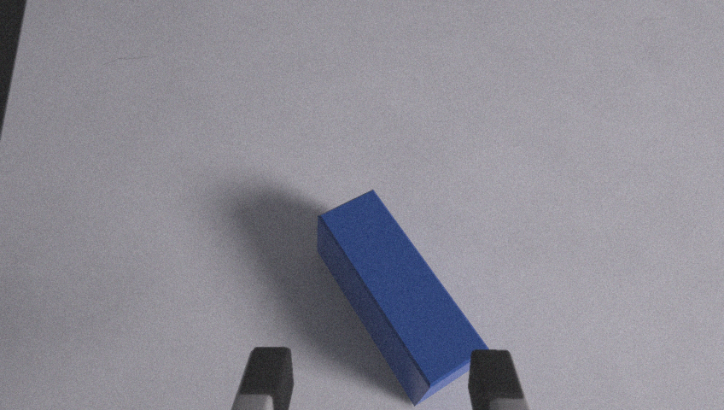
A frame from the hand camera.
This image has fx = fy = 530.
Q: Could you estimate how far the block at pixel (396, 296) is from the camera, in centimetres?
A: 23.0cm
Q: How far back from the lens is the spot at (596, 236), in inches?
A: 11.8in
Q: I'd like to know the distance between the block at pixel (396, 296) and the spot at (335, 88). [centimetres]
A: 16.6cm
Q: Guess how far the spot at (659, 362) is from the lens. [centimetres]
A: 26.5cm
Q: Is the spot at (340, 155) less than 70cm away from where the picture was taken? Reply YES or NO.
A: YES
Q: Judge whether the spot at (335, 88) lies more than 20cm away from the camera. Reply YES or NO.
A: YES
